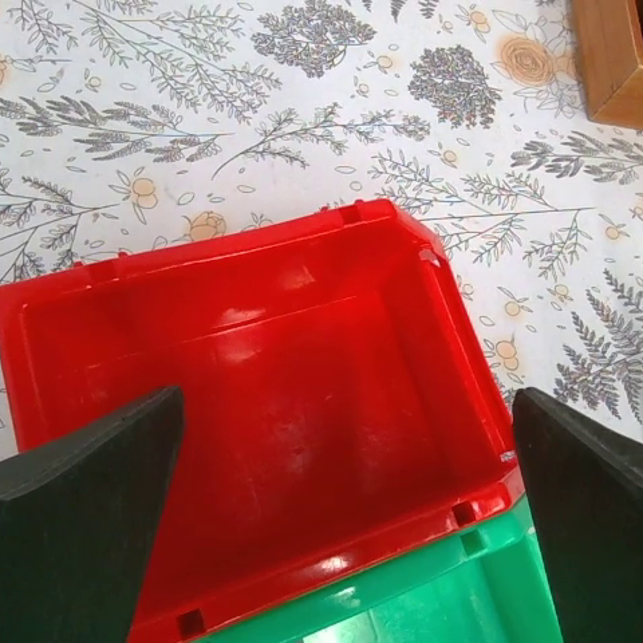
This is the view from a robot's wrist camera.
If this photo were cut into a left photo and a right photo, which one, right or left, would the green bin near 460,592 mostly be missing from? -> left
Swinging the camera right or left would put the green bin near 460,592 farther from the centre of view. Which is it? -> left
